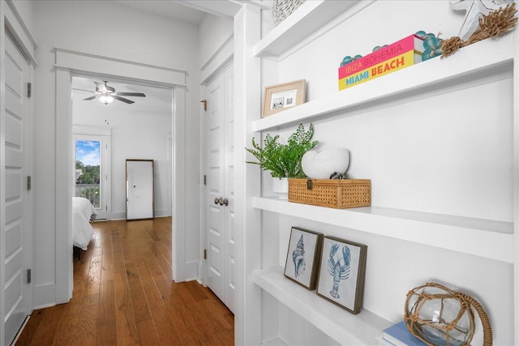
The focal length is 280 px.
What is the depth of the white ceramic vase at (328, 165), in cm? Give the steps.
Edge pixels: (301, 167), (350, 158)
Real size: about 19.2 cm
Size in pixels = sqrt((350 - 301)^2 + (167 - 158)^2) = 50 px
Distance = focal length * real size / size in pixels = 280 * 19.2 / 50 = 107.5 cm
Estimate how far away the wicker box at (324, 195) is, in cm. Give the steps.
Edge pixels: (288, 193), (371, 193)
Real size: about 30.1 cm
Size in pixels = 371 - 288 = 83 px
Distance = focal length * real size / size in pixels = 280 * 30.1 / 83 = 101.5 cm
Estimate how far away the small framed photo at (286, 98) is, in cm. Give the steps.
Edge pixels: (262, 103), (306, 92)
Real size: about 21.9 cm
Size in pixels = sqrt((306 - 262)^2 + (103 - 92)^2) = 45 px
Distance = focal length * real size / size in pixels = 280 * 21.9 / 45 = 136.3 cm
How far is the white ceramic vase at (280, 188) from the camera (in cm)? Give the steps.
Edge pixels: (281, 177), (281, 199)
Real size: about 10.8 cm
Size in pixels = 199 - 177 = 22 px
Distance = focal length * real size / size in pixels = 280 * 10.8 / 22 = 137.5 cm
